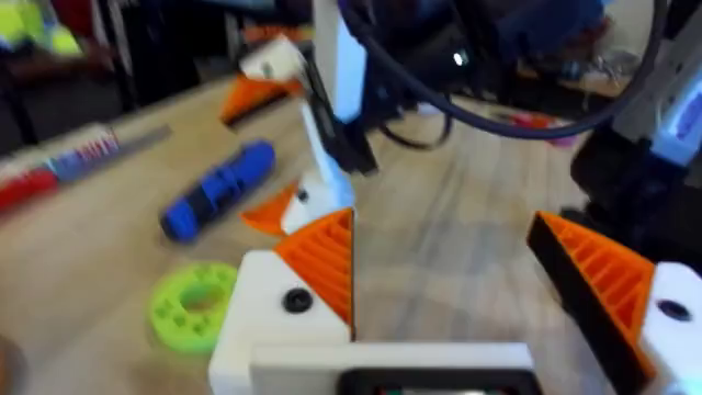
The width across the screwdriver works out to 4.8 cm.
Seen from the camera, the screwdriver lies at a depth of 47.6 cm.
